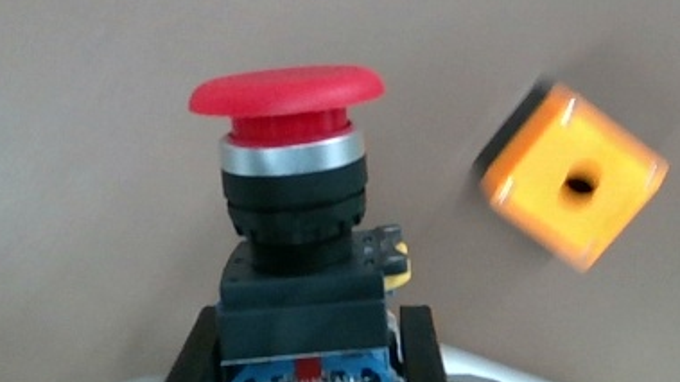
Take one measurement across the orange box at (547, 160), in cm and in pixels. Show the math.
True size ≈ 9.7 cm
Opposite edges: (503, 127), (627, 221)
Apparent size = sqrt((627 - 503)^2 + (221 - 127)^2) = 156 px
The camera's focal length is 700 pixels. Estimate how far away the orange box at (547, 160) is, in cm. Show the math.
Depth = focal length * true size / apparent size = 700 * 9.7 / 156 = 43.5 cm
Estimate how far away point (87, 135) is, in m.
0.459
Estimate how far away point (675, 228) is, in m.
0.487
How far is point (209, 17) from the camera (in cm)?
44.5
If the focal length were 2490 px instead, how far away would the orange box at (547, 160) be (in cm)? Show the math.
Depth = focal length * true size / apparent size = 2490 * 9.7 / 156 = 154.8 cm
